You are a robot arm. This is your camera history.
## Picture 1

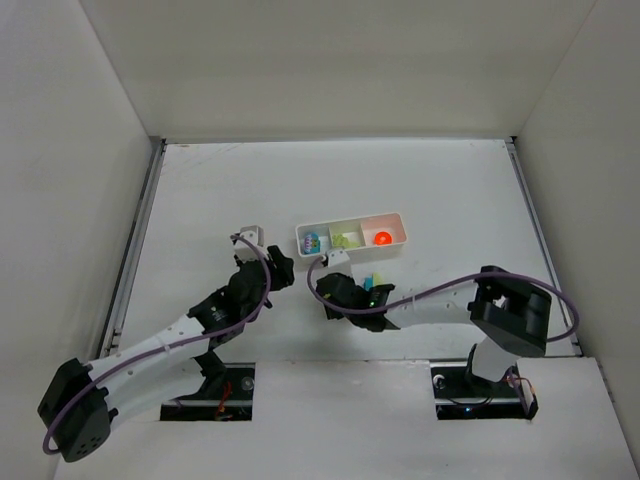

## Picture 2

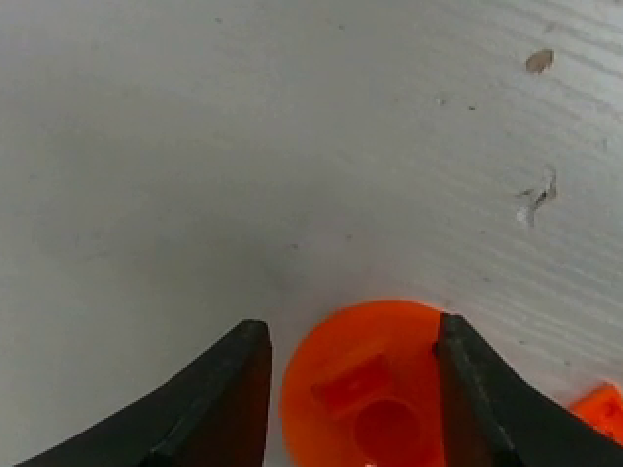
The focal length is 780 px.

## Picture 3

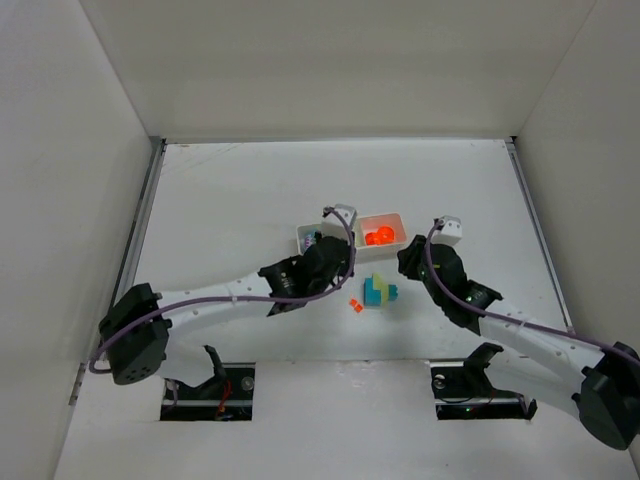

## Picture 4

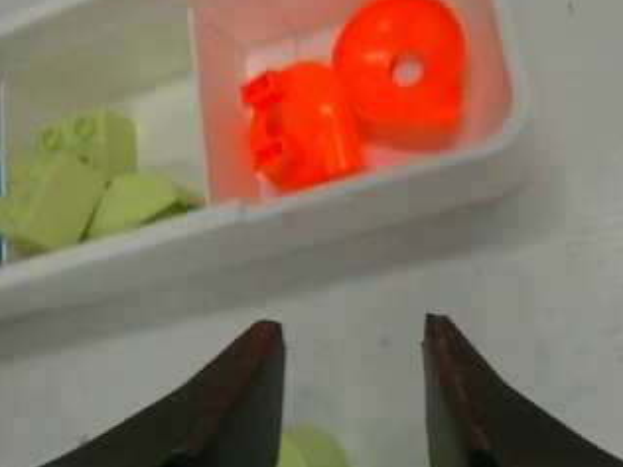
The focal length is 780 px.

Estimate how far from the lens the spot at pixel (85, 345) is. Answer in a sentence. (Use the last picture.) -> The camera depth at the spot at pixel (85, 345) is 318 millimetres.
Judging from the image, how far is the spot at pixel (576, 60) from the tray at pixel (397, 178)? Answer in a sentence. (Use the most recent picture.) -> Measured in 3D, the distance from the spot at pixel (576, 60) to the tray at pixel (397, 178) is 91 millimetres.
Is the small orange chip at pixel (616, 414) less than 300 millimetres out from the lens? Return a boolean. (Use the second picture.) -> True
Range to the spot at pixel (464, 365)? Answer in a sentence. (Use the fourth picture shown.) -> Seen from the camera, the spot at pixel (464, 365) lies at a depth of 113 millimetres.
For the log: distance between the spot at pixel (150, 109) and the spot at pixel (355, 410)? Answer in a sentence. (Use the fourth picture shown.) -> The distance of the spot at pixel (150, 109) from the spot at pixel (355, 410) is about 148 millimetres.
